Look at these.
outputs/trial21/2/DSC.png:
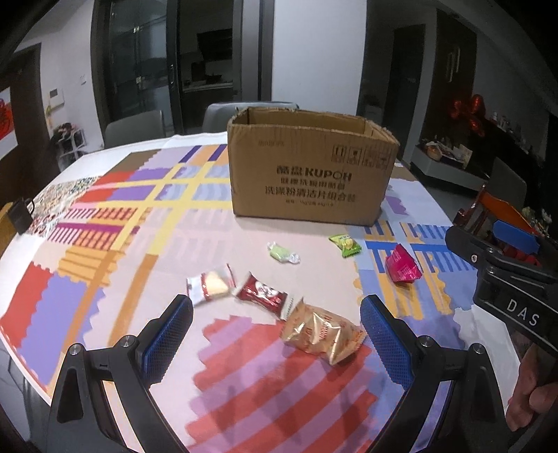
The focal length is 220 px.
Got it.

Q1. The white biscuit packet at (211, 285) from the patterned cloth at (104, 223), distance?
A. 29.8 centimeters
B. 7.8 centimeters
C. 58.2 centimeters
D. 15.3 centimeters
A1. A

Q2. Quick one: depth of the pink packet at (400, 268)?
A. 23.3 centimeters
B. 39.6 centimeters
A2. A

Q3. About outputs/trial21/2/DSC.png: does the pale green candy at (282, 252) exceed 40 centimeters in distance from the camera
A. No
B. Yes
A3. A

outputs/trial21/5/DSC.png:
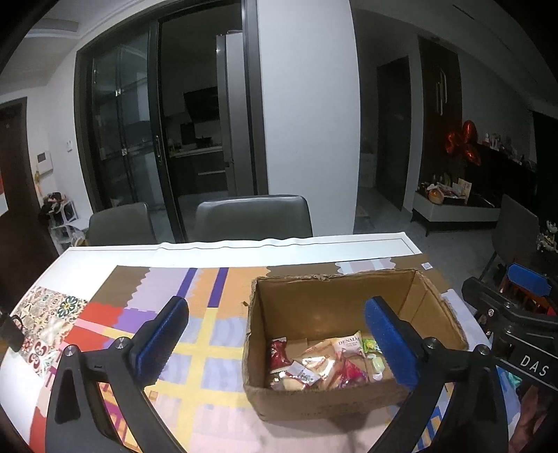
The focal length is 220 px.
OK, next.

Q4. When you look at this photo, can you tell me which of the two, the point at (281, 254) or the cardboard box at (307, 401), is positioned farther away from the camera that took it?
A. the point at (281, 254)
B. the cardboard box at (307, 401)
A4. A

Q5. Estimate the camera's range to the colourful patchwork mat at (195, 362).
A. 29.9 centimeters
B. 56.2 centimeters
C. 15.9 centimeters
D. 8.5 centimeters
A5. A

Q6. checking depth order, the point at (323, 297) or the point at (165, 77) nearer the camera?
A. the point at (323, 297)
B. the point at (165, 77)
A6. A

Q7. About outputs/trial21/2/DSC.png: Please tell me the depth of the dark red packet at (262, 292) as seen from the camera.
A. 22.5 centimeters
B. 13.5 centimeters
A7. A

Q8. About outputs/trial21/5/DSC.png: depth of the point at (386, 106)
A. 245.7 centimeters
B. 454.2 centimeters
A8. A

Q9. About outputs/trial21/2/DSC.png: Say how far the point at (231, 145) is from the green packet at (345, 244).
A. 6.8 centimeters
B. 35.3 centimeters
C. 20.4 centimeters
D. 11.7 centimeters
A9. C

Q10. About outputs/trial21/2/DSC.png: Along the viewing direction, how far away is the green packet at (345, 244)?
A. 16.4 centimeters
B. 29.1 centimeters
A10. B

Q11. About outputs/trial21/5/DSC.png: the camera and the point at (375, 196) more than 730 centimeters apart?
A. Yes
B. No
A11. B

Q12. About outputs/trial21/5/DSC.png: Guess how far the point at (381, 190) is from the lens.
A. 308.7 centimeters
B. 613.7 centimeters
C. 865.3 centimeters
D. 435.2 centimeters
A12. A

